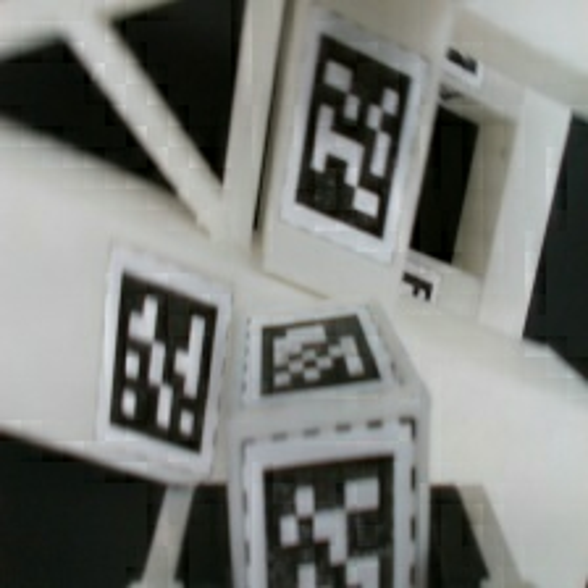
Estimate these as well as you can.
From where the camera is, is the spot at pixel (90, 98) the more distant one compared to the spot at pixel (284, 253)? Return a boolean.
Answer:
true
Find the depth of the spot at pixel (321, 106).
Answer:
0.087 meters
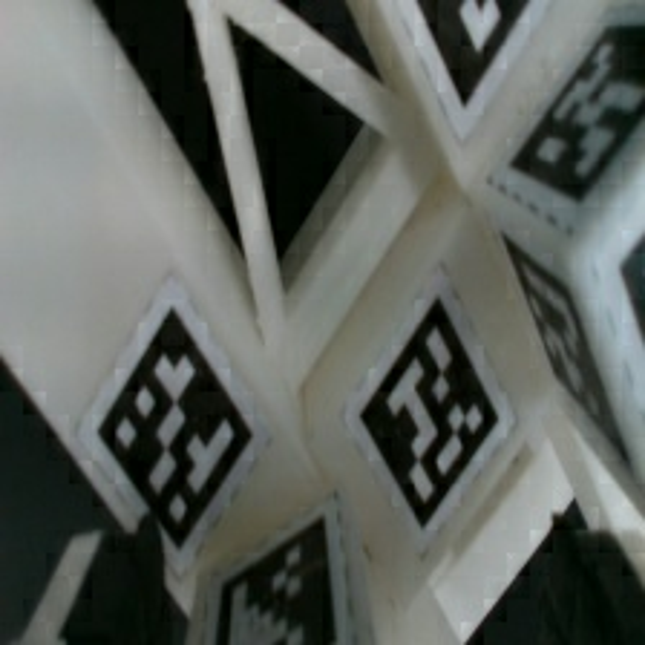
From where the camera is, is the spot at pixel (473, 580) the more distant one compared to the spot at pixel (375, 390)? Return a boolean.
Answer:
true
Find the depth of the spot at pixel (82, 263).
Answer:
0.079 meters
